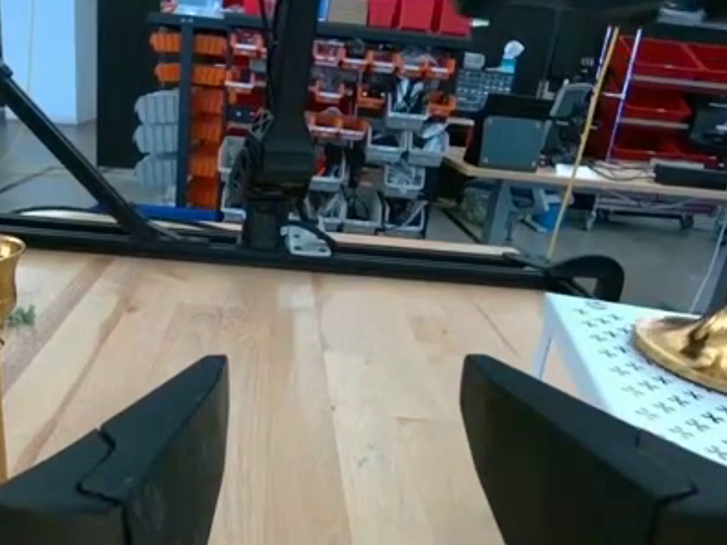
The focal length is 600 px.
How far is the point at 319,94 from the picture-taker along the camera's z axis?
246.1 cm

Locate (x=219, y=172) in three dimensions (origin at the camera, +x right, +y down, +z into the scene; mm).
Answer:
(-683, -475, 2762)

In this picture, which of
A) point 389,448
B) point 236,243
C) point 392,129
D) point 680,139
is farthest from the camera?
point 680,139

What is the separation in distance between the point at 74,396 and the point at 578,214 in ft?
16.75

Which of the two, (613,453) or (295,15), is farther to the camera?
(295,15)

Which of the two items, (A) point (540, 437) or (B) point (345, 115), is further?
(B) point (345, 115)

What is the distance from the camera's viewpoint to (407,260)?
79.0 cm

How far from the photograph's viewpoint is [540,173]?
98.21 inches

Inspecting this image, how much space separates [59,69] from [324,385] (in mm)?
5047

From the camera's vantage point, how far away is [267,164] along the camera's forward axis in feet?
2.20

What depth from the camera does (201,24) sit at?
8.498 ft

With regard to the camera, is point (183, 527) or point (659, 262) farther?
point (659, 262)

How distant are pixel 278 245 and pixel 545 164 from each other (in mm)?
2123

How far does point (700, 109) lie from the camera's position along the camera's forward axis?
477.5 cm

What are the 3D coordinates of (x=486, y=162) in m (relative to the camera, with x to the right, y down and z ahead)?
(0.482, -0.437, 2.468)

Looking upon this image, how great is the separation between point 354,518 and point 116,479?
316 millimetres

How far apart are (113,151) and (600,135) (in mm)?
3790

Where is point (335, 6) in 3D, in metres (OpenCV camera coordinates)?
(-0.113, -1.031, 2.316)

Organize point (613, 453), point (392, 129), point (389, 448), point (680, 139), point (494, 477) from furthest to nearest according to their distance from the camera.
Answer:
point (680, 139) > point (392, 129) > point (389, 448) > point (494, 477) > point (613, 453)

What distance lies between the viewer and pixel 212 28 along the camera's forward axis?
8.559 feet

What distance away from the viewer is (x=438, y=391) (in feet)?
1.67

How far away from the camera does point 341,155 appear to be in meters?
2.55

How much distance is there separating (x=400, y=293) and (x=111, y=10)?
4076 millimetres
